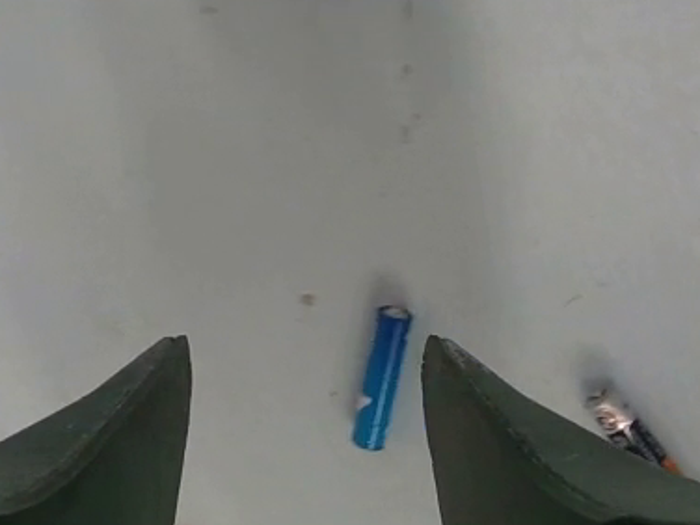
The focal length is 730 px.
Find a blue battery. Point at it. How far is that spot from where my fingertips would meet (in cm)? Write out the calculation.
Where the fingertips would meet: pixel (305, 357), depth ≈ 14.9 cm
Blue battery: pixel (384, 367), depth ≈ 20.6 cm
Forward = object depth - fingertip depth = 20.6 - 14.9 = 5.7 cm
Right of the fingertips ≈ 2.2 cm
Down from the fingertips ≈ 0.9 cm
Distance = √(forward² + right² + down²) = √(5.7² + 2.2² + 0.9²) = 6.2 cm
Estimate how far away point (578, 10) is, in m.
0.17
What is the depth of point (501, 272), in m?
0.20
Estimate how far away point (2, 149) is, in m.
0.24
